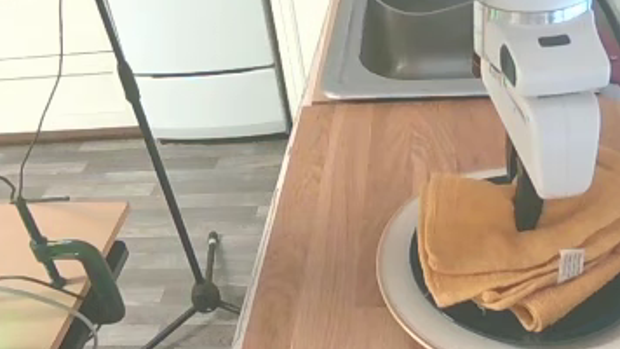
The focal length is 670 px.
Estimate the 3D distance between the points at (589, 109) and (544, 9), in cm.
7.5
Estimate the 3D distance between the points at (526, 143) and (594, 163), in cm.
5.3
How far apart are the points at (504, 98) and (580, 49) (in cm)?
11.1
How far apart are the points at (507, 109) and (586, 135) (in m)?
0.103
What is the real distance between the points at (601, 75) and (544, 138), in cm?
5.6
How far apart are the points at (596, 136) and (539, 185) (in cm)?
5.2
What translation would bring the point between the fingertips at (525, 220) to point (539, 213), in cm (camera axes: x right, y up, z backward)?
0.7, 0.9, 1.8
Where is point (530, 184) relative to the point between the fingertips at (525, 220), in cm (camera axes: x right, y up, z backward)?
-0.7, 3.9, 4.2
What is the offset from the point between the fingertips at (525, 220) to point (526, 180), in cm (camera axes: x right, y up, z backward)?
-1.0, 4.2, 4.4
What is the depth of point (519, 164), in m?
0.560
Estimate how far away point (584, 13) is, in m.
0.481
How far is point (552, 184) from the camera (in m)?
0.467
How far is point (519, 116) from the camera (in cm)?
51.3
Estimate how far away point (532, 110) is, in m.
0.456
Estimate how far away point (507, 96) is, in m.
0.548
